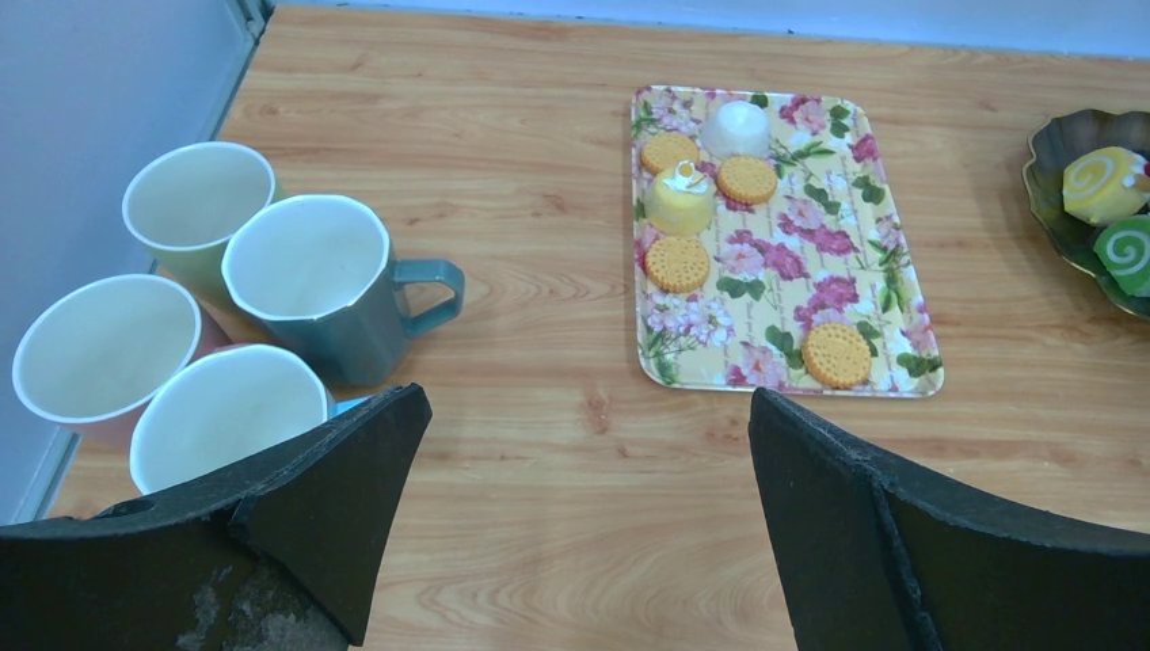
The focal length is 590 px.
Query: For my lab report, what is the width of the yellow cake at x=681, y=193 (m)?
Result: 0.050 metres.
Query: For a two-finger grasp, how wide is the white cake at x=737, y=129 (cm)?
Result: 5.5 centimetres.
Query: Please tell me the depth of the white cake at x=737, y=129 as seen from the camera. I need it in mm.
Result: 485 millimetres.
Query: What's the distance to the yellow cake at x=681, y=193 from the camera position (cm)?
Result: 44.2 centimetres.
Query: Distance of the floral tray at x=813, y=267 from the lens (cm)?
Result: 45.2 centimetres.
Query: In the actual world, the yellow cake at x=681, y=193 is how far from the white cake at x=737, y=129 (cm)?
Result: 9.4 centimetres.
